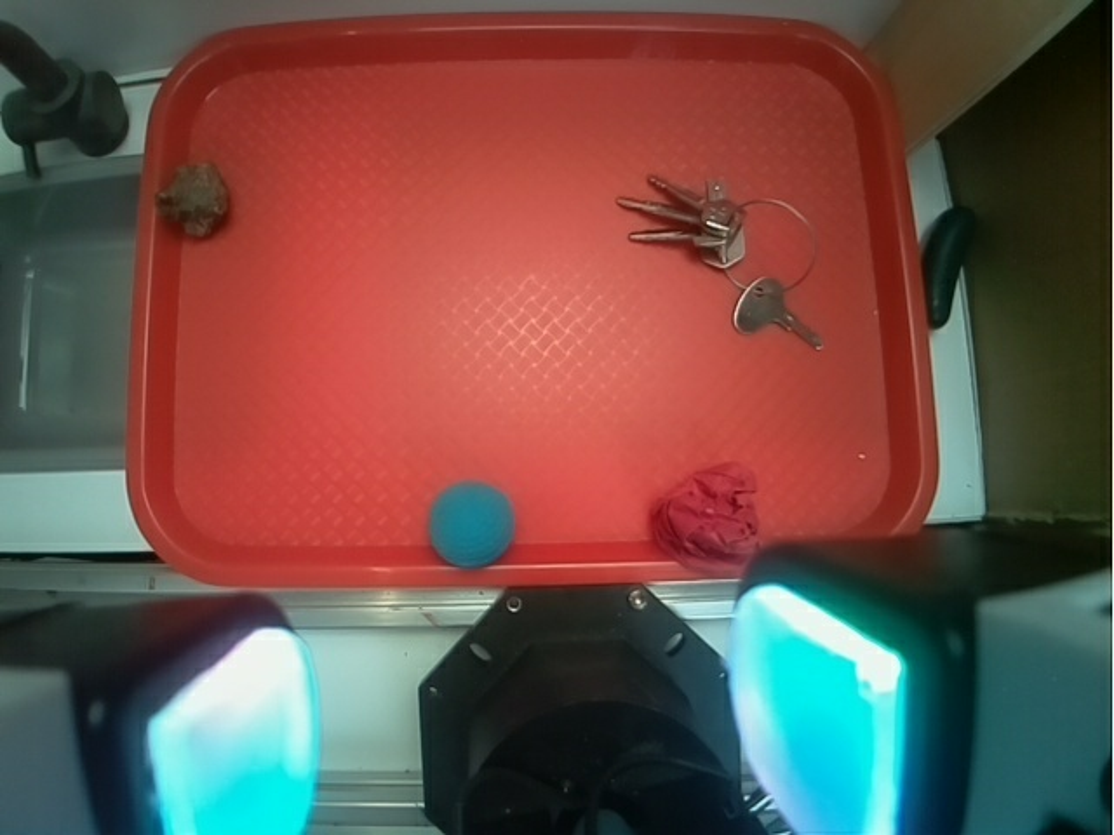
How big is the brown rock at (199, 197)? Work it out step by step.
Real span ≈ 3.7 cm
Opposite edges: (177, 224), (221, 172)
Span in the image = sqrt((221 - 177)^2 + (224 - 172)^2) = 68 px
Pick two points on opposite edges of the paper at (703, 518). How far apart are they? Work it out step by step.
Real span ≈ 4.7 cm
Opposite edges: (700, 470), (707, 565)
Span in the image = sqrt((707 - 700)^2 + (565 - 470)^2) = 95 px
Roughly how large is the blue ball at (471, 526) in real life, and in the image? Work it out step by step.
Real span ≈ 4.1 cm
Opposite edges: (471, 482), (471, 569)
Span in the image = 569 - 482 = 87 px
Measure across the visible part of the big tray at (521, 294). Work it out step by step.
Real span ≈ 41.9 cm
Opposite edges: (134, 309), (922, 289)
Span in the image = sqrt((922 - 134)^2 + (309 - 289)^2) = 788 px
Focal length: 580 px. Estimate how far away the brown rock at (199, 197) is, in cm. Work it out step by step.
Distance from the camera = focal length * real span / span in the image = 580 * 3.7 / 68 = 31.6 cm
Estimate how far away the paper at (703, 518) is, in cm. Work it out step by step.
Distance from the camera = focal length * real span / span in the image = 580 * 4.7 / 95 = 28.7 cm
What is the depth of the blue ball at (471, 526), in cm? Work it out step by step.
Distance from the camera = focal length * real span / span in the image = 580 * 4.1 / 87 = 27.3 cm
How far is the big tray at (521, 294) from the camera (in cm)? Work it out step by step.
Distance from the camera = focal length * real span / span in the image = 580 * 41.9 / 788 = 30.8 cm
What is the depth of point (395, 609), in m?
0.301
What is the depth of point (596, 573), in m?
0.280
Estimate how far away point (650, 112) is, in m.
0.318
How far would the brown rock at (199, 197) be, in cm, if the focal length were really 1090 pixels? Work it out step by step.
Distance from the camera = focal length * real span / span in the image = 1090 * 3.7 / 68 = 59.3 cm
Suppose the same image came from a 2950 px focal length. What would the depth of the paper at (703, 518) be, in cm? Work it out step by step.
Distance from the camera = focal length * real span / span in the image = 2950 * 4.7 / 95 = 145.9 cm
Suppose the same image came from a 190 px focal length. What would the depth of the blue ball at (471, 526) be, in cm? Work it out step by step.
Distance from the camera = focal length * real span / span in the image = 190 * 4.1 / 87 = 9.0 cm
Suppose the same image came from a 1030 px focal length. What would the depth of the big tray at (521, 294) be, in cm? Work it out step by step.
Distance from the camera = focal length * real span / span in the image = 1030 * 41.9 / 788 = 54.8 cm
